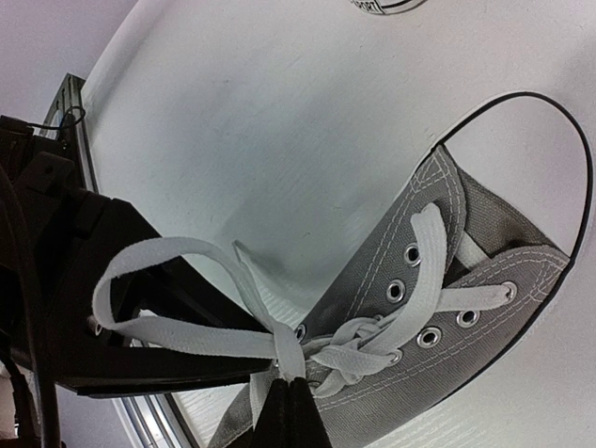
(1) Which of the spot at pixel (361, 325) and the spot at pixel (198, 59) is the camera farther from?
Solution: spot at pixel (198, 59)
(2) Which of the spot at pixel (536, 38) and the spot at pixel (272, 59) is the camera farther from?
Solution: spot at pixel (272, 59)
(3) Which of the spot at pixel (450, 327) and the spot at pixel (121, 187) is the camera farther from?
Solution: spot at pixel (121, 187)
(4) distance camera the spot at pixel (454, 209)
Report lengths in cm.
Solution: 11.1
